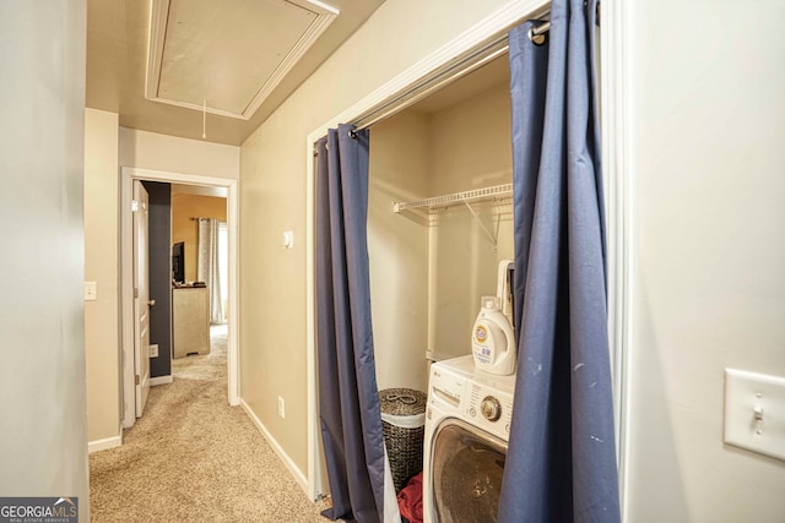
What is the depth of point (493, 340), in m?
1.341
